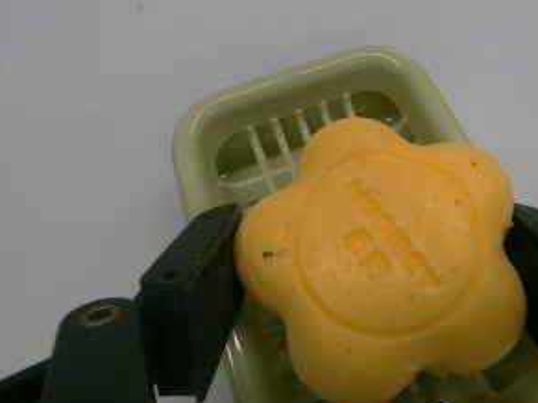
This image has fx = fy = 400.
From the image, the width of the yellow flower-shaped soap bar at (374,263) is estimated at 5.4 centimetres.
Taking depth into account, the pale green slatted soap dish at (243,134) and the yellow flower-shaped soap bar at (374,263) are 7.8 centimetres apart.
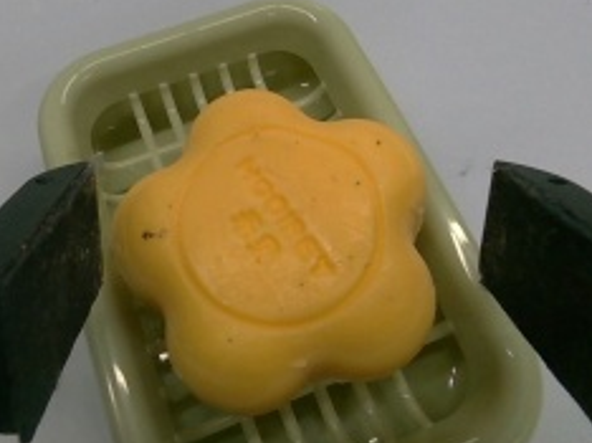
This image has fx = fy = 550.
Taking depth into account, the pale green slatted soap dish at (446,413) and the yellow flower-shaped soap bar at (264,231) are 6.0 centimetres apart.
